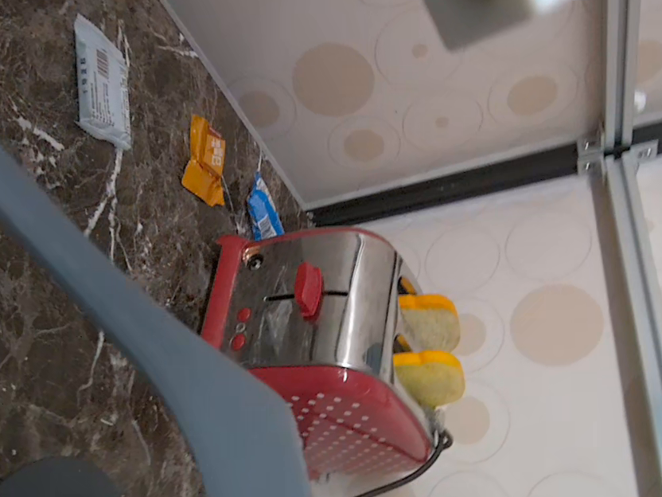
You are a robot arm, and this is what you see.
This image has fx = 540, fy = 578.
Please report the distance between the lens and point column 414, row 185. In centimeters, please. 84.6 cm.
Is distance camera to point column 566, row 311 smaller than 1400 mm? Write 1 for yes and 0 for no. 1
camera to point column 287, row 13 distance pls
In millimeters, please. The camera is 654 mm from point column 287, row 13.
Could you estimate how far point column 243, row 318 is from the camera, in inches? Around 19.3 in.
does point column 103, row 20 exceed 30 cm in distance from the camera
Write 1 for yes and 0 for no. 1
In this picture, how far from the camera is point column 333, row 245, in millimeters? Estimated at 502 mm.
